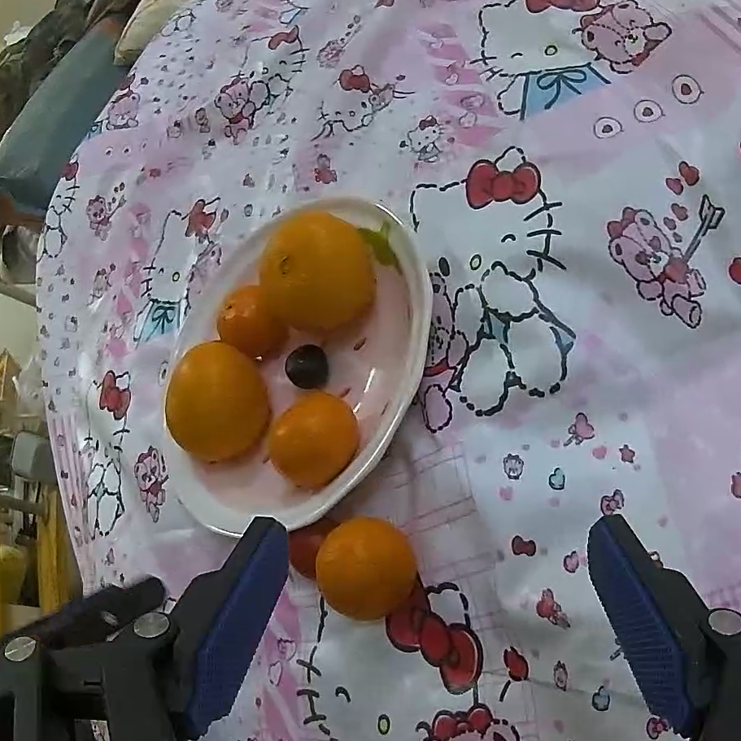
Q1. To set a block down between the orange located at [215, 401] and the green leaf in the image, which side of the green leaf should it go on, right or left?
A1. left

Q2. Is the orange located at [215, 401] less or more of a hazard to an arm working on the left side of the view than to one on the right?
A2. more

